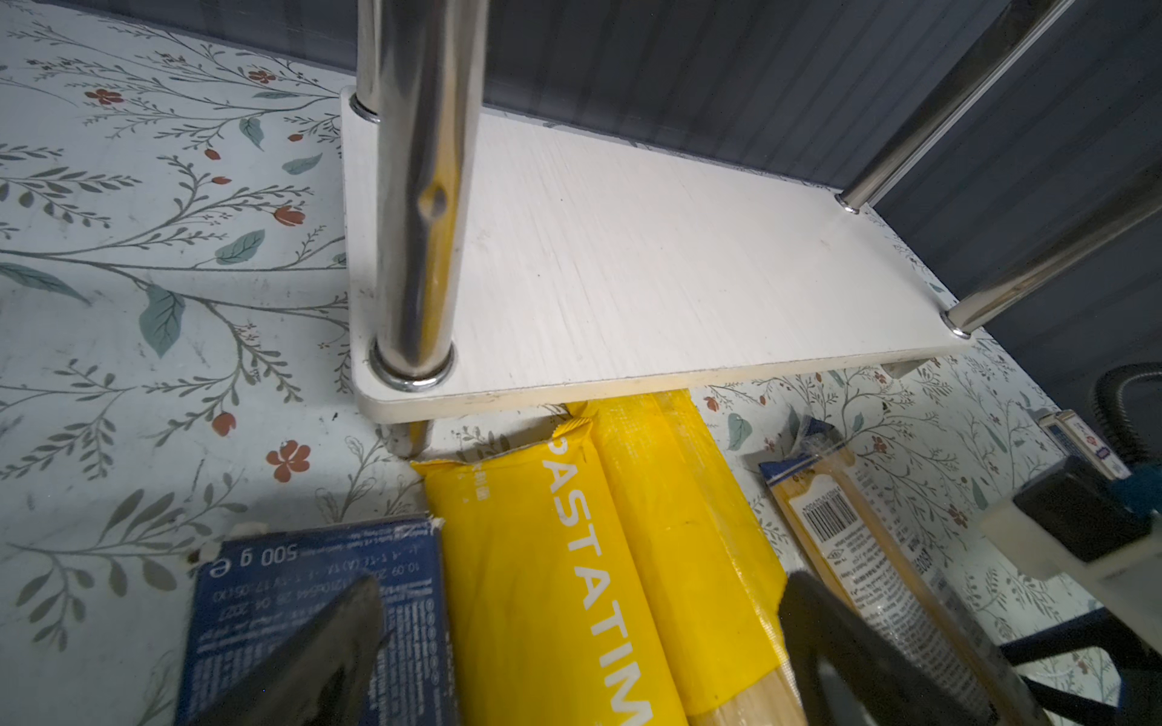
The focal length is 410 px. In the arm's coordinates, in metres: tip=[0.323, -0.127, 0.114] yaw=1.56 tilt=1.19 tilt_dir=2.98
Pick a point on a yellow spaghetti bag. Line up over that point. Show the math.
Yellow spaghetti bag: pixel (712, 576)
Going straight down, the gripper lands at: (511, 640)
Offset right in the image ~ 0.093 m
Offset up in the image ~ 0.027 m
Image right, in the arm's axes = (cos(yaw), sin(yaw)) = (cos(1.56), sin(1.56)) = (0.011, 1.000)
Image up, in the arm's axes = (-sin(yaw), cos(yaw)) = (-1.000, 0.011)
Move = offset right * image right + offset up * image up = 0.093 * (0.011, 1.000) + 0.027 * (-1.000, 0.011) = (-0.026, 0.093) m
Target = tip + move = (0.323, -0.127) + (-0.026, 0.093) = (0.297, -0.034) m
Distance to move = sqrt((-0.026)**2 + 0.093**2) = 0.097 m
Lined up before the move (within 0.02 m)? 0.097 >= 0.02, so no
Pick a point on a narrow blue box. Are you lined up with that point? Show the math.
Narrow blue box: pixel (272, 578)
Going straight down, the gripper lands at: (511, 640)
Offset right in the image ~ -0.080 m
Offset up in the image ~ 0.010 m
Image right, in the arm's axes = (cos(yaw), sin(yaw)) = (cos(1.56), sin(1.56)) = (0.011, 1.000)
Image up, in the arm's axes = (-sin(yaw), cos(yaw)) = (-1.000, 0.011)
Move = offset right * image right + offset up * image up = -0.080 * (0.011, 1.000) + 0.010 * (-1.000, 0.011) = (-0.011, -0.080) m
Target = tip + move = (0.323, -0.127) + (-0.011, -0.080) = (0.312, -0.207) m
Distance to move = sqrt((-0.011)**2 + (-0.080)**2) = 0.081 m
Lined up (within 0.02 m)? 0.081 >= 0.02, so no
